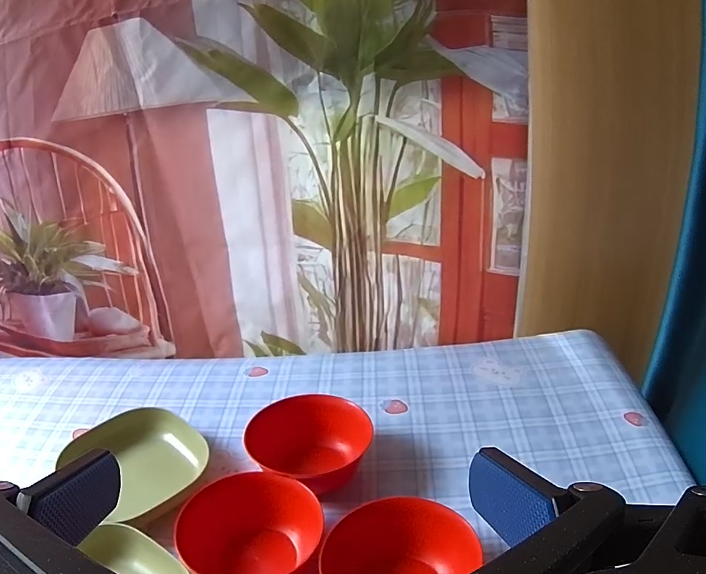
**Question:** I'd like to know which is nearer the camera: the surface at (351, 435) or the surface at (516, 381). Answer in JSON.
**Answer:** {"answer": "surface at (351, 435)"}

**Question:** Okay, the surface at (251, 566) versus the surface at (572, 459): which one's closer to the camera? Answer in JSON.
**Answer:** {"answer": "surface at (251, 566)"}

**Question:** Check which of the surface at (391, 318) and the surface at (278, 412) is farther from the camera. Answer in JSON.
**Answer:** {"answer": "surface at (391, 318)"}

